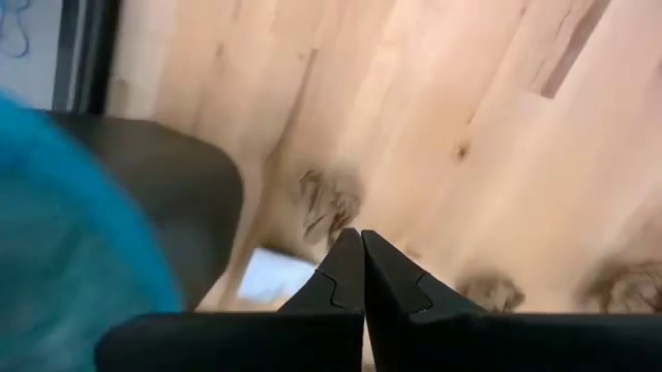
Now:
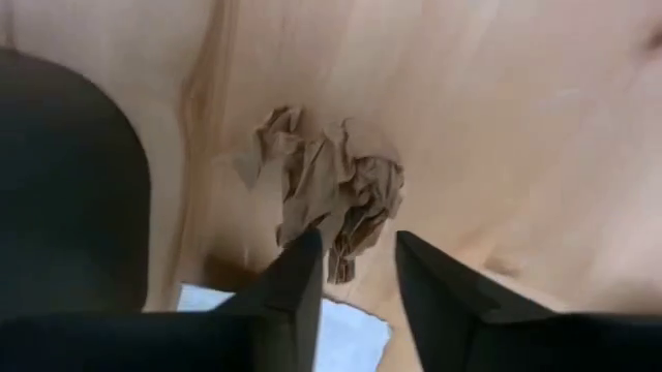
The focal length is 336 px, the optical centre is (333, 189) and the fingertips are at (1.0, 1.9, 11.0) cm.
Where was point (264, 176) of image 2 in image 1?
[300, 200]
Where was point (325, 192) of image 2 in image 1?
[324, 206]
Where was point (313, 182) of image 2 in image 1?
[320, 203]
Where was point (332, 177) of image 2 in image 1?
[327, 199]
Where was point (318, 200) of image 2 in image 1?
[323, 208]
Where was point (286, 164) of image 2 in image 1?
[310, 194]
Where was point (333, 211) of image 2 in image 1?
[327, 214]
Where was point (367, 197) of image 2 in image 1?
[342, 209]
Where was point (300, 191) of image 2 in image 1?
[314, 207]
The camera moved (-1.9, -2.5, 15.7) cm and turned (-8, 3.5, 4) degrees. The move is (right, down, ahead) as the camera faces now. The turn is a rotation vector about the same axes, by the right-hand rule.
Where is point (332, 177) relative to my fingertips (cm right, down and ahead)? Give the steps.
Same point in image 1: (327, 199)
Lens distortion: small, but the shift is too small to rely on once the turn is undone
Depth by eye ≈ 10.3 cm
Right of the camera = (x - centre x) * depth / focal length = (332 - 333) * 10.3 / 336 = 0.0 cm
Down from the camera = (y - centre y) * depth / focal length = (177 - 189) * 10.3 / 336 = -0.4 cm
From the fingertips = (right, down, depth) - fingertips = (0.0, -0.4, 10.3) - (1.0, 1.9, 11.0) = (-1.0, -2.3, -0.7) cm
Would closing now pinch that exact spot? no
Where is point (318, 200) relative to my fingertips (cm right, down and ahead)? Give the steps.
Same point in image 1: (323, 208)
Lens distortion: small
Without the rotation = (323, 208) rotated by (8, -3.5, -4) degrees = (302, 162)
Disparity in y = 162 - 200 = -38 px
Pixels from centre = 162 - 189 = -27 px
Depth = (focal length * move down - pixels from centre * move ahead) / disparity = (336 * (-2.5) - (-27) * 15.7) / (-38) = (-840 - (-423.9)) / (-38) = -416.1 / (-38) = 11.0 cm
Right of the camera = (x - centre x) * depth / focal length = (318 - 333) * 11.0 / 336 = -0.5 cm
Down from the camera = (y - centre y) * depth / focal length = (200 - 189) * 11.0 / 336 = 0.4 cm
From the fingertips = (right, down, depth) - fingertips = (-0.5, 0.4, 11.0) - (1.0, 1.9, 11.0) = (-1.5, -1.5, 0.0) cm
Would closing now pinch that exact spot? maybe
